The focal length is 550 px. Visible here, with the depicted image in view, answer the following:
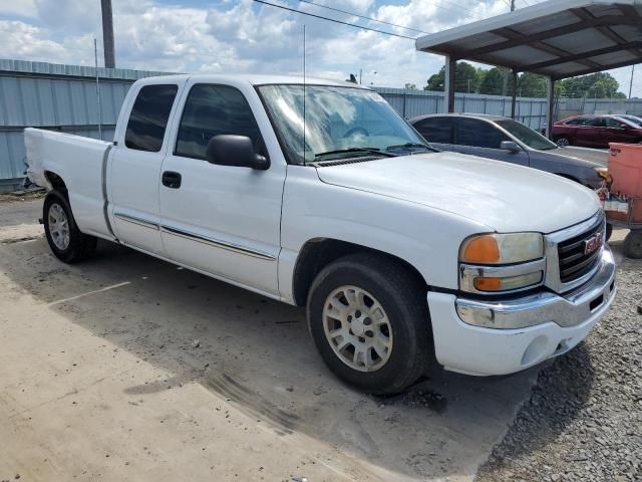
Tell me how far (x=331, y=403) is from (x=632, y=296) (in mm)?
3370

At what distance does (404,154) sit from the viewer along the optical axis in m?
4.14

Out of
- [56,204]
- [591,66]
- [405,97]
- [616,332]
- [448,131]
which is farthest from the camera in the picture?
[405,97]

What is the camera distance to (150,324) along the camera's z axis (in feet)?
14.7

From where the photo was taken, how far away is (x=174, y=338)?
4.22m

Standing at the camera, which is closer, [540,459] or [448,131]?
[540,459]

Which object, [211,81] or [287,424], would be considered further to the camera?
[211,81]

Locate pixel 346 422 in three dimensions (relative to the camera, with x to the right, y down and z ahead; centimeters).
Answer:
(15, 104, 314)

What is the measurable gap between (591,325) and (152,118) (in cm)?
373

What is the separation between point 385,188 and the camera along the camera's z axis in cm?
321

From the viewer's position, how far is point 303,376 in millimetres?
3680

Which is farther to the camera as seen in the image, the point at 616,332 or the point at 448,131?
the point at 448,131

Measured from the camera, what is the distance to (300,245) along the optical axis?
351 centimetres

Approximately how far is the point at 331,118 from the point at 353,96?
0.55 m

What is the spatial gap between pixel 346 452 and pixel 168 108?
312 cm

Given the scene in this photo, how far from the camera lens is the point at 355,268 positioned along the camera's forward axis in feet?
10.6

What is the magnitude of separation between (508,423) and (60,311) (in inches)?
146

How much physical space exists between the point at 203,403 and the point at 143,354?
2.77ft

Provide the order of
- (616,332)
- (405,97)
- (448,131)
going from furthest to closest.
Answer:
(405,97)
(448,131)
(616,332)

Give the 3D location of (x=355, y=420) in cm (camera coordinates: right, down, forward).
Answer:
(20, 103, 316)

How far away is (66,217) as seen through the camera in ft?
19.3

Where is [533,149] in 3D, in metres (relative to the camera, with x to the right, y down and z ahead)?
(3.44, -1.49, 8.87)

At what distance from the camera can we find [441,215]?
289 centimetres
